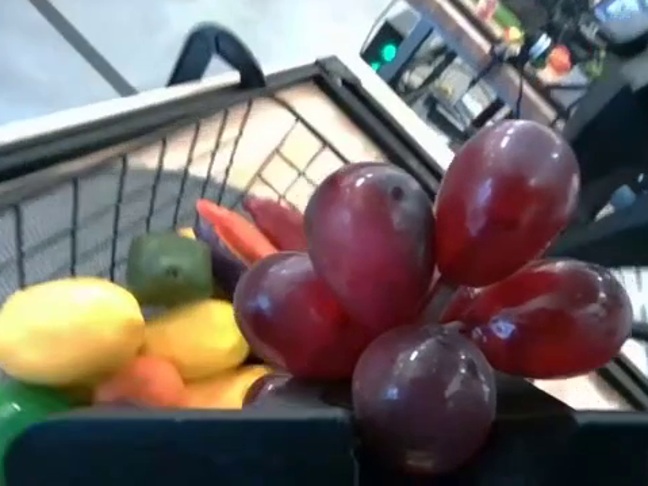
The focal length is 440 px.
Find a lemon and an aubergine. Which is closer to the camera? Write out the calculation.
Lemon: at (66, 325), depth ~ 19.0 cm
Aubergine: at (229, 266), depth ~ 28.3 cm
Comparison: 19.0 < 28.3
Closer to the camera: lemon
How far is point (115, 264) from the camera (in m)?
0.306
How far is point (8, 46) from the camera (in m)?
1.370
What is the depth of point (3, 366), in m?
0.192
